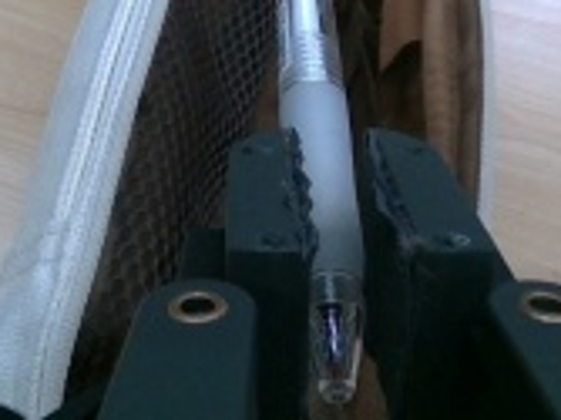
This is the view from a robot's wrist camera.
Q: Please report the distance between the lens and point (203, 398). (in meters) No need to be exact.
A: That's 0.06 m.
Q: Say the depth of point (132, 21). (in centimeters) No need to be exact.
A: It's 15 cm away.
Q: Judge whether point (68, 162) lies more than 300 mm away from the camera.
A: No
